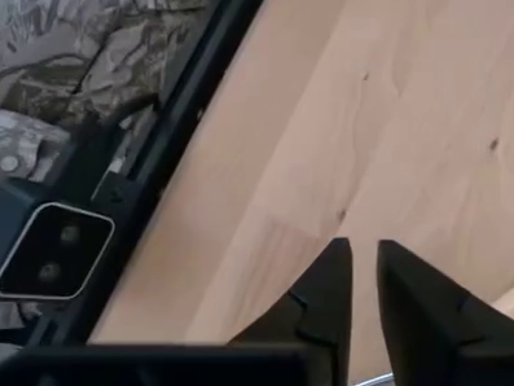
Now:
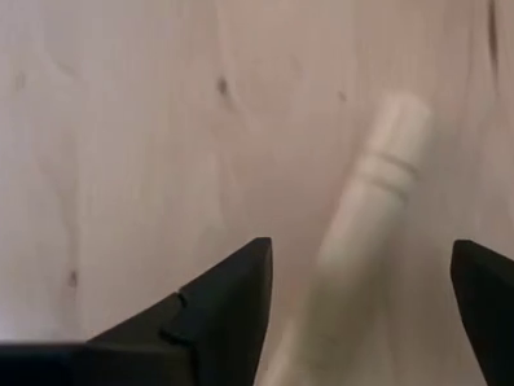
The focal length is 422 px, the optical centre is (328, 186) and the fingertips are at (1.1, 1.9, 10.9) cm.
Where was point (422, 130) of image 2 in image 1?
out of view
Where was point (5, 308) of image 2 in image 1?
[294, 206]
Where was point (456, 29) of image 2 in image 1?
out of view
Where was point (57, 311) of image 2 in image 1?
[323, 227]
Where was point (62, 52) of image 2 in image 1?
[399, 71]
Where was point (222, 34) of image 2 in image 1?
[509, 109]
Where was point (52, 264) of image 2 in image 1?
[333, 198]
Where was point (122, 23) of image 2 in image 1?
[445, 71]
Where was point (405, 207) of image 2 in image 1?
out of view
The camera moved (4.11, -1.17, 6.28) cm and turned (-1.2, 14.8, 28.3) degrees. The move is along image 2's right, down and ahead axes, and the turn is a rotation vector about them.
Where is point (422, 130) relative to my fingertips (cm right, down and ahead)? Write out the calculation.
Same point in image 1: out of view, so can't triangulate
Depth by eye: about 13.0 cm
Right of the camera = (x - centre x) * depth / focal length = (422 - 328) * 13.0 / 422 = 2.9 cm
Down from the camera = (y - centre y) * depth / focal length = (130 - 186) * 13.0 / 422 = -1.7 cm
From the fingertips = (right, down, depth) - fingertips = (2.9, -1.7, 13.0) - (1.1, 1.9, 10.9) = (1.8, -3.6, 2.1) cm
Between the fingers? no
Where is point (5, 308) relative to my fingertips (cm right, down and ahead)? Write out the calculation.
Same point in image 1: (294, 206)
Lens distortion: small
With the camera's turn undone = (294, 206) rotated by (1.2, -14.8, -28.3) degrees = (197, 240)
Disparity in x = 197 - 5 = 192 px
Pixels from centre = 197 - 328 = -131 px
Depth = (focal length * move right - pixels from centre * move ahead) / disparity = (422 * 4.11 - (-131) * 6.28) / 192 = (1734.42 - (-822.68)) / 192 = 2557.1 / 192 = 13.3 cm
Right of the camera = (x - centre x) * depth / focal length = (5 - 328) * 13.3 / 422 = -10.2 cm
Down from the camera = (y - centre y) * depth / focal length = (308 - 186) * 13.3 / 422 = 3.8 cm
From the fingertips = (right, down, depth) - fingertips = (-10.2, 3.8, 13.3) - (1.1, 1.9, 10.9) = (-11.3, 1.9, 2.4) cm
Between the fingers? no
